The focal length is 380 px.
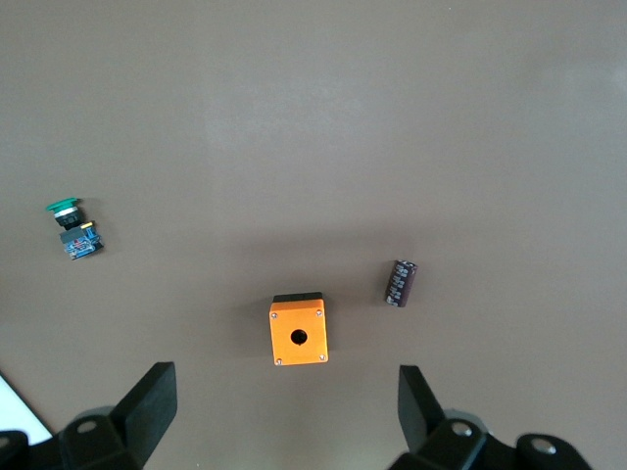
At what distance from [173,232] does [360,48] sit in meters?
0.354

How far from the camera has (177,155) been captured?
0.512 metres

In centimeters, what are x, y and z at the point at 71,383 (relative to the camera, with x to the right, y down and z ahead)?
(-37.6, 22.6, 57.6)

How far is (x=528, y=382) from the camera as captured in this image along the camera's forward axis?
59.1 cm

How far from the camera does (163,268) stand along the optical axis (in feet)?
1.782

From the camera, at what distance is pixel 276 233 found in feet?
1.760

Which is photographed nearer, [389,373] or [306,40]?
[306,40]

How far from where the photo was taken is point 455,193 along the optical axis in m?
0.530

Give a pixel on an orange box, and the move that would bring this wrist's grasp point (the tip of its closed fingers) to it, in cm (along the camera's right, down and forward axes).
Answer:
[298,333], offset (-1.3, 7.2, 35.1)

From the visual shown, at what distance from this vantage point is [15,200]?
0.519 m

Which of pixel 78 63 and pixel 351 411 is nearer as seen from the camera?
pixel 78 63

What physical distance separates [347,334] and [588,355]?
1.244 feet

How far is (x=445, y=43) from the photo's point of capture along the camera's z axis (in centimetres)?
49.0

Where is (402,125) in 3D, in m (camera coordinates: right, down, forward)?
(0.116, -0.149, 0.510)

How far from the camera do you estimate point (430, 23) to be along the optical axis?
0.485 m

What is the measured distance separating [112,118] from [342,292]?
39.5 cm

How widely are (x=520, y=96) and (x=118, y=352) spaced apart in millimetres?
683
